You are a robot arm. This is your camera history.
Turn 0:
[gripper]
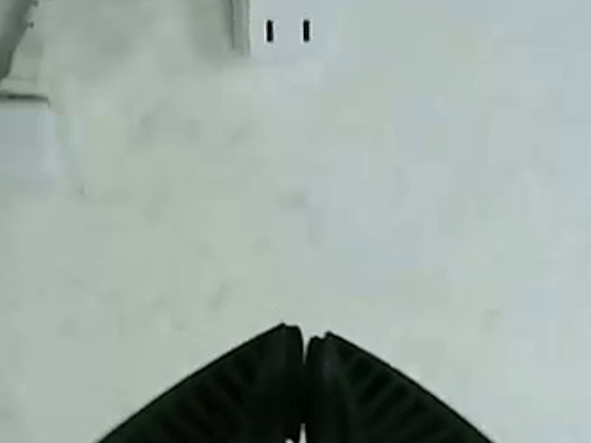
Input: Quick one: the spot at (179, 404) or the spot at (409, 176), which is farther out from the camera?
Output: Farther: the spot at (409, 176)
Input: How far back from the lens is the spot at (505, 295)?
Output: About 30.4 cm from the camera.
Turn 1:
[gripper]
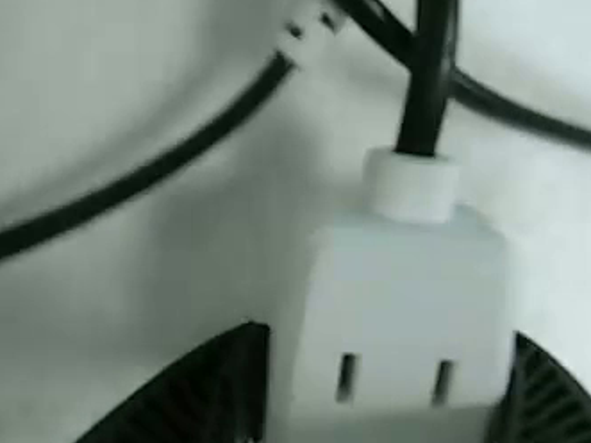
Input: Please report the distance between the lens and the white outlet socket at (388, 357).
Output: Roughly 10.8 cm.
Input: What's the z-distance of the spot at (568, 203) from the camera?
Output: Estimated at 14.6 cm.
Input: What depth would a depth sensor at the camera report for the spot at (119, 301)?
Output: Estimated at 14.0 cm.
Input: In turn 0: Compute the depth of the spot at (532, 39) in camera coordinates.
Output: It's about 30.9 cm away.
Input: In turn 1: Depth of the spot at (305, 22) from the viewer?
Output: I'd estimate 13.2 cm.
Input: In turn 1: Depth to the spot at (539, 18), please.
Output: I'd estimate 14.1 cm.
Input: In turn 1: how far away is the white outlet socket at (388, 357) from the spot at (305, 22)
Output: That's roughly 5.7 cm.
